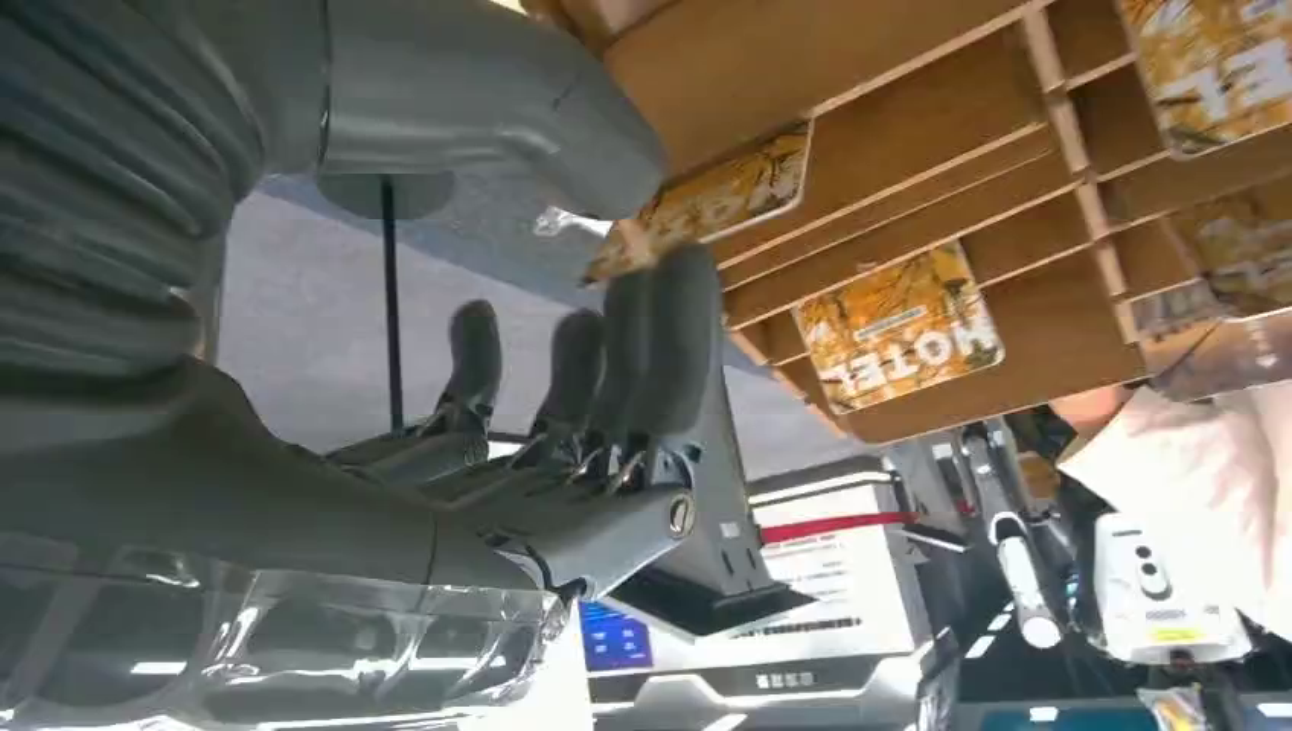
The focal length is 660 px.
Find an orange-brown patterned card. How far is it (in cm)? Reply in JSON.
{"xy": [899, 331], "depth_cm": 20.4}
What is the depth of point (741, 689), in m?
5.937
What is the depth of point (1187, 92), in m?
0.132
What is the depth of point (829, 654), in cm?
600.1
